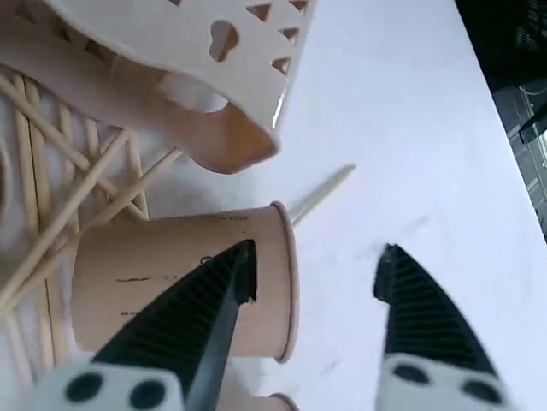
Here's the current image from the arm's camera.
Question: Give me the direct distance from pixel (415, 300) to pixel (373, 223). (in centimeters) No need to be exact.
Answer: 19 cm

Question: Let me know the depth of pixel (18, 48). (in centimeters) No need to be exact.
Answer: 19 cm

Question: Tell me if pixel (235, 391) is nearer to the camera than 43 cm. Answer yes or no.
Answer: yes

